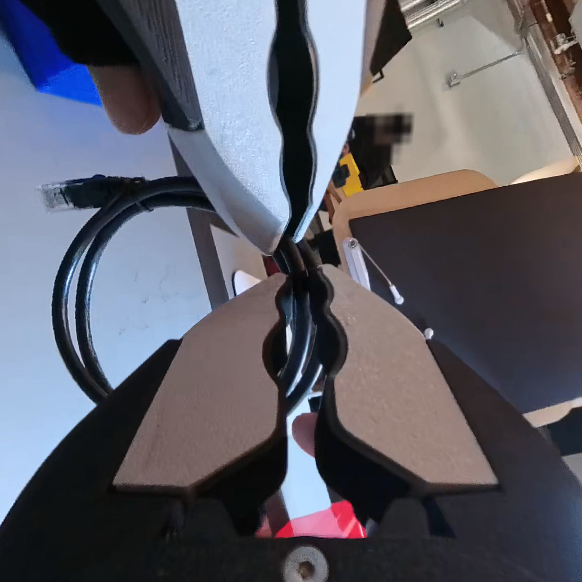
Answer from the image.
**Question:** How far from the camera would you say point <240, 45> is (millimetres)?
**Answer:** 91 mm

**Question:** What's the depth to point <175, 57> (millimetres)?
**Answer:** 83 mm

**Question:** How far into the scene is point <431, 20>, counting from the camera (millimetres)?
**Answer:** 4638 mm

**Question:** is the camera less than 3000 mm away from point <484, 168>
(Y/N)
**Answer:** N

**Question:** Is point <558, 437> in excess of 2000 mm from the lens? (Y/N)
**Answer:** Y

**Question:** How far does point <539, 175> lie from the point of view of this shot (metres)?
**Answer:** 4.133 m

